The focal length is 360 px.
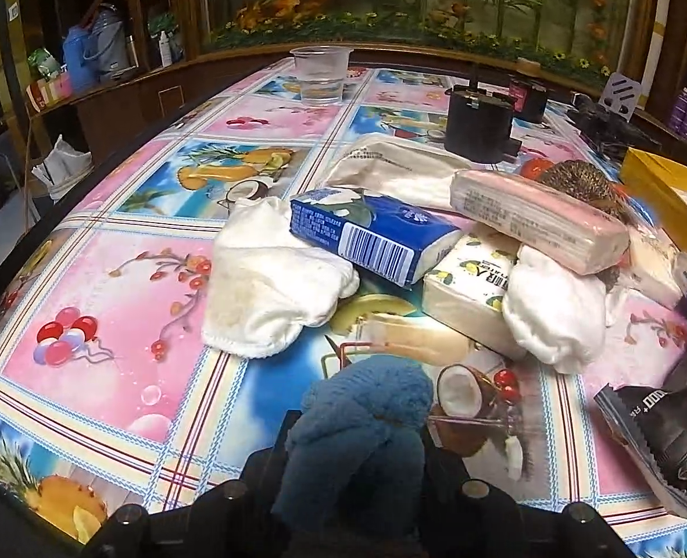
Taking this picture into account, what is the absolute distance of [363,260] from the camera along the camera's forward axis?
0.159 m

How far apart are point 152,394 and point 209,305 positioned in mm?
47

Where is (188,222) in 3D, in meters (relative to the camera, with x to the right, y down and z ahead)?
(-0.104, -0.040, 0.222)

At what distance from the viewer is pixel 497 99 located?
0.281m

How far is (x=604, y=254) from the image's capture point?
0.118 m

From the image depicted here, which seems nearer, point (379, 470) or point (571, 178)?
point (379, 470)

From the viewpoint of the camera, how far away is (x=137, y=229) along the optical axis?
0.709ft

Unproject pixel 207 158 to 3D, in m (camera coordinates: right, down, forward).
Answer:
(-0.122, -0.111, 0.293)

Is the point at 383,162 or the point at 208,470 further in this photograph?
the point at 383,162

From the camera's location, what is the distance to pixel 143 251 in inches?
7.87

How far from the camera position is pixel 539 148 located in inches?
13.51

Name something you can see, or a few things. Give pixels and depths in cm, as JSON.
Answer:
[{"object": "fruit-patterned worktop", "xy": [136, 297], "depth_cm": 17.1}]

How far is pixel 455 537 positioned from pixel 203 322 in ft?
0.462

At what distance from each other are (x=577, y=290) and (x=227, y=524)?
13.6cm

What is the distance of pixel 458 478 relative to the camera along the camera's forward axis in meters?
0.073

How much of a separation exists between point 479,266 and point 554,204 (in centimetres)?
4.5

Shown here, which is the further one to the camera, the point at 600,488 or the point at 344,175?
the point at 344,175

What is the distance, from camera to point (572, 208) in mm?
122
